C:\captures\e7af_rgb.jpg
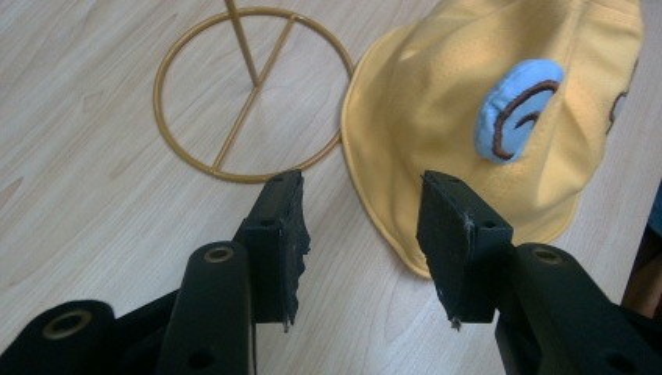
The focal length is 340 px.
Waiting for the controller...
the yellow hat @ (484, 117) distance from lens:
5.2 inches.
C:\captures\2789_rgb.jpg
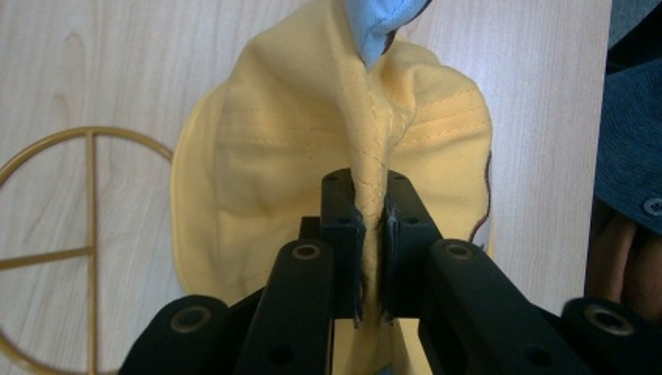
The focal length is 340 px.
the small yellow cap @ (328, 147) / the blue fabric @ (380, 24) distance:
2.5 inches.
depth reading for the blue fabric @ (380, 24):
3.4 inches.
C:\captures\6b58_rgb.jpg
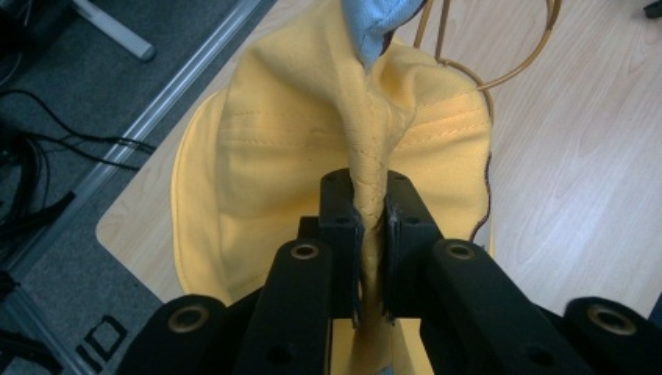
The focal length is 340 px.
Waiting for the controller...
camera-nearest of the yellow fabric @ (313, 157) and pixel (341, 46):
Pixel (341, 46).
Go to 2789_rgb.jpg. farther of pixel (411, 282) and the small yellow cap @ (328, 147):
The small yellow cap @ (328, 147).
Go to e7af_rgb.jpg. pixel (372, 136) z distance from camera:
9.5 inches.
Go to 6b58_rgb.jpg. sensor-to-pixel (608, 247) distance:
14.2 inches.
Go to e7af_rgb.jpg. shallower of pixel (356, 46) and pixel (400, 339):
Pixel (400, 339).
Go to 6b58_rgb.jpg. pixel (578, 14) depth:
17.3 inches.
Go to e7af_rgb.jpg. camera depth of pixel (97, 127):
10.1 inches.
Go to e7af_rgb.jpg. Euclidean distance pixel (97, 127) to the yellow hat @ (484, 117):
10.6 inches.
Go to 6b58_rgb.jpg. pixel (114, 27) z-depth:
52.8 inches.
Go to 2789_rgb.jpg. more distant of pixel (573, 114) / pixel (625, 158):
Pixel (625, 158).
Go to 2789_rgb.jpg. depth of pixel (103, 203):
8.5 inches.
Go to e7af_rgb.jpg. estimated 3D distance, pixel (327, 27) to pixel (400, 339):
10.0 inches.
